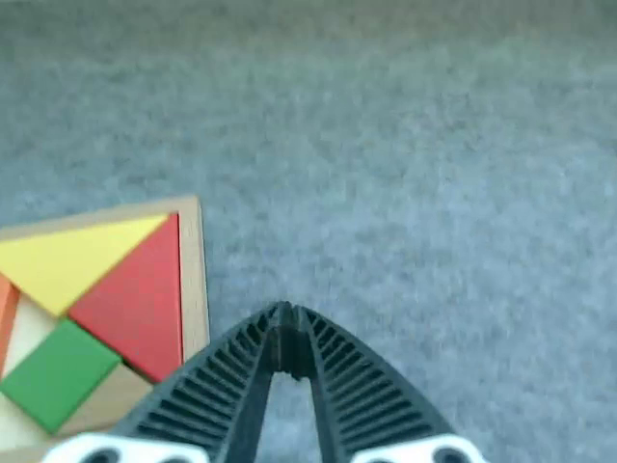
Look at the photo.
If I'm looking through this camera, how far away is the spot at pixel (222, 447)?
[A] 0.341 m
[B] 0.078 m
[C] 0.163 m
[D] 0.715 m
B
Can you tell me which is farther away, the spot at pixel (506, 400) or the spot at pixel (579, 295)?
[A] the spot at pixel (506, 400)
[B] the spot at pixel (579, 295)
B
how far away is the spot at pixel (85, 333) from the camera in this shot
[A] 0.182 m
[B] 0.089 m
A
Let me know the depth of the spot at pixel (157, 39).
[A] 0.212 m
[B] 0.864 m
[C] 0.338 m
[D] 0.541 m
C
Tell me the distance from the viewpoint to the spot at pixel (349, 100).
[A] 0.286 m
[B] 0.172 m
A
